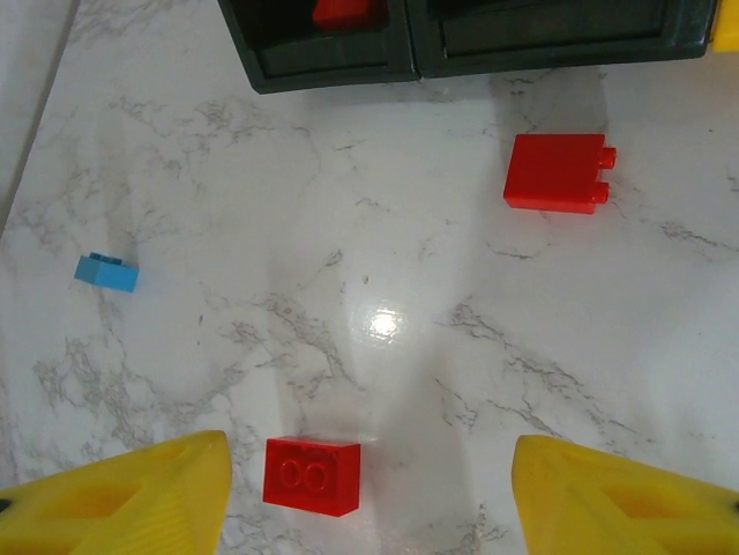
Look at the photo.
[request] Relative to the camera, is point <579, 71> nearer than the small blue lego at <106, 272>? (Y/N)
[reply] Y
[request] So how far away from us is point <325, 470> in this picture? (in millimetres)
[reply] 221 millimetres
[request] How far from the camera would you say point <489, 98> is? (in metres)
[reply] 0.241 metres
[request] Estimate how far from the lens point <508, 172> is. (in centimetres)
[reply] 21.2 centimetres
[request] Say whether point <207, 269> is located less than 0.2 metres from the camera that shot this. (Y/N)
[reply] N
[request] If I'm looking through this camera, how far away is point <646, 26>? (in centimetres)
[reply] 17.3 centimetres
